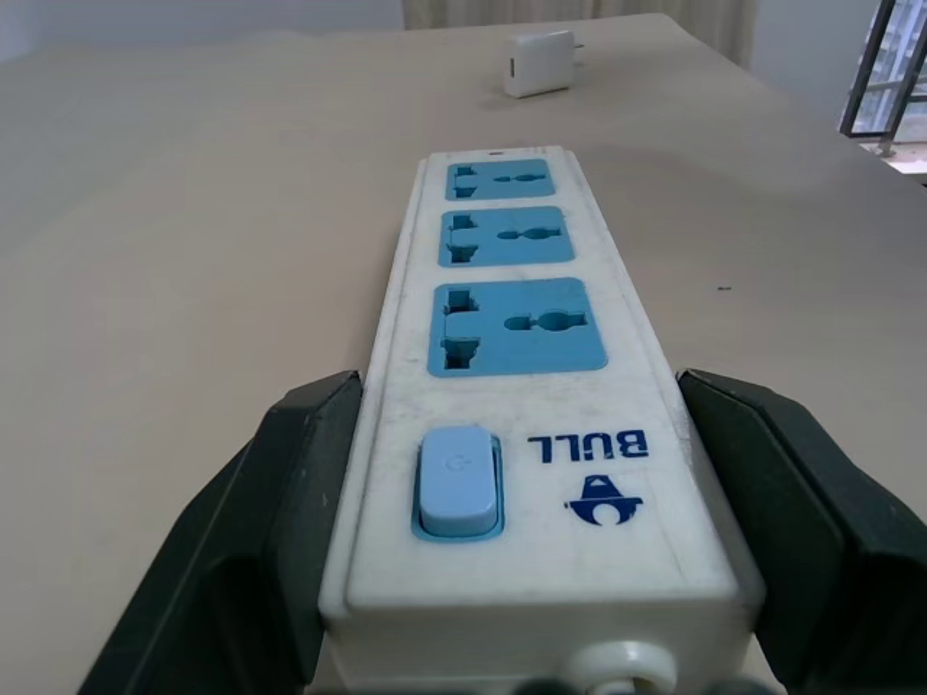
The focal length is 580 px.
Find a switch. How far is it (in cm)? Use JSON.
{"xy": [458, 495], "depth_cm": 7.7}
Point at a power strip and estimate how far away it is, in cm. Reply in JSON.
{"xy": [536, 527], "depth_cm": 7.6}
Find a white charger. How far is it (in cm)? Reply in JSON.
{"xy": [539, 58], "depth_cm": 36.5}
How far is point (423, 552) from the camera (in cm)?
7.4
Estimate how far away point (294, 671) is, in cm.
6.6
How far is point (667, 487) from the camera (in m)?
0.079
